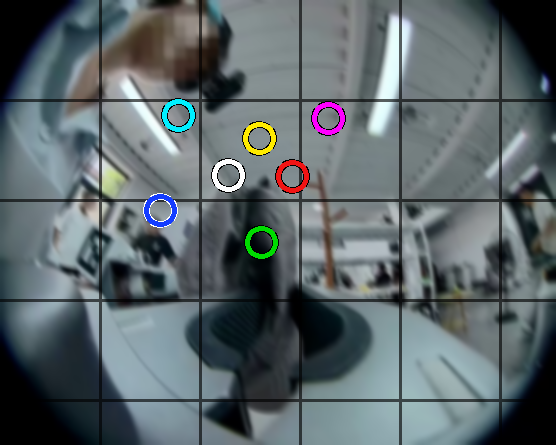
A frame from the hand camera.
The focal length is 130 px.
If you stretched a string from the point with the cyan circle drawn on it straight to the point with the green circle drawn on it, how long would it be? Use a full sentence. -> The point with the cyan circle drawn on it and the point with the green circle drawn on it sit about 6.8 feet from each other.
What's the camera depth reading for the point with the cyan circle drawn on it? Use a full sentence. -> From the lens, the point with the cyan circle drawn on it is about 3.7 feet away.
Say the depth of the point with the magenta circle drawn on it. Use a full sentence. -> The point with the magenta circle drawn on it is at a depth of 4.4 feet.
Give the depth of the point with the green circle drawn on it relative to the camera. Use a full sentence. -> The distance between the camera and the point with the green circle drawn on it comes out to 0.3 feet.
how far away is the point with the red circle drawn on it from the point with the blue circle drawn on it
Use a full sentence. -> The real-world distance between the point with the blue circle drawn on it and the point with the red circle drawn on it is approximately 11.3 feet.
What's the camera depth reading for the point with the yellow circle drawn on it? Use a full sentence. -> Looking through the camera, the point with the yellow circle drawn on it is about 5.6 feet away.
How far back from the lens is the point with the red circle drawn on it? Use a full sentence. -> From where the picture was taken, the point with the red circle drawn on it is about 7.8 feet away.
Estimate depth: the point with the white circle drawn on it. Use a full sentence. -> Relative to the camera, the point with the white circle drawn on it sits at a depth of 8.1 feet.
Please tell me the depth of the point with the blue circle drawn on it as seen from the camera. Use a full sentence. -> The scene depth at the point with the blue circle drawn on it is 9.0 feet.
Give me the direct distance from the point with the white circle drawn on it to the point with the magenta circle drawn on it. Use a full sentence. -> The 3D distance between the point with the white circle drawn on it and the point with the magenta circle drawn on it comes to 6.6 feet.
